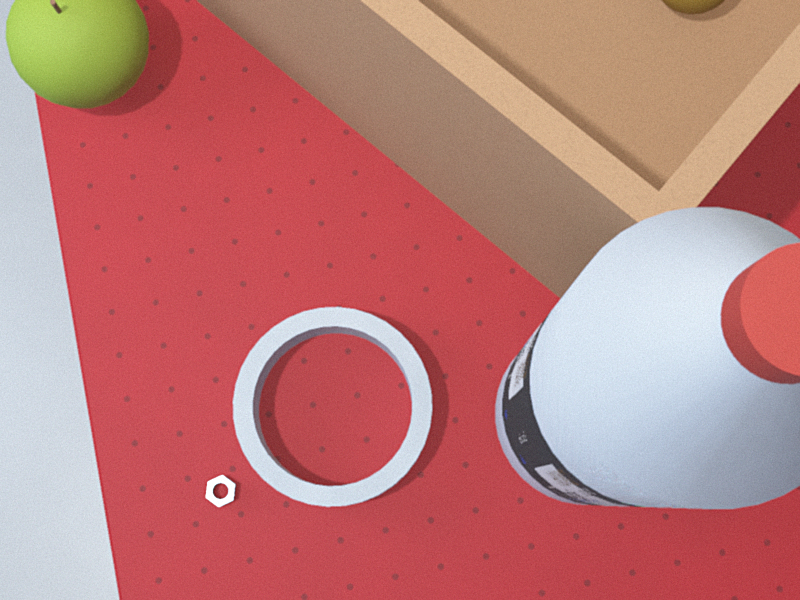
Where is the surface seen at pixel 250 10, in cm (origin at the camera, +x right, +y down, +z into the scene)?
(-7.1, -13.7, 53.0)

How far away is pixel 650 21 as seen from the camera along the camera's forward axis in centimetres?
58.4

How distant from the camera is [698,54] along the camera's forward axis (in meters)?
0.58

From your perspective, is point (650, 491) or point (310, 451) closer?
point (650, 491)

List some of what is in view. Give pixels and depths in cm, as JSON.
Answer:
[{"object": "bottle", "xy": [666, 370], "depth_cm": 28.4}, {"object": "nut", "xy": [212, 487], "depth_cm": 53.9}]

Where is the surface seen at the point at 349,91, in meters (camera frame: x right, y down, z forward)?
(-0.024, -0.098, 0.523)

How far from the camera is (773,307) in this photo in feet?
0.80

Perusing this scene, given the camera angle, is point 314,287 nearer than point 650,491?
No

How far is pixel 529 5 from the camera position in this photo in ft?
1.92

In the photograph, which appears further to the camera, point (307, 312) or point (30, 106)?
point (30, 106)

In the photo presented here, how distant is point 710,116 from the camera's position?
575mm

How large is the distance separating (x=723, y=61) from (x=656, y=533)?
0.24 m

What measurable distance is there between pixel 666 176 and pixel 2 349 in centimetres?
86.1

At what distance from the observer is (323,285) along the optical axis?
22.17 inches

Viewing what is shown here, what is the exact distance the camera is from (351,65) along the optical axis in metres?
0.49

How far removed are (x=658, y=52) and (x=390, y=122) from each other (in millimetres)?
160

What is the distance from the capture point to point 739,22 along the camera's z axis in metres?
0.58

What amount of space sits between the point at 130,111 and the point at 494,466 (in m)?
0.26
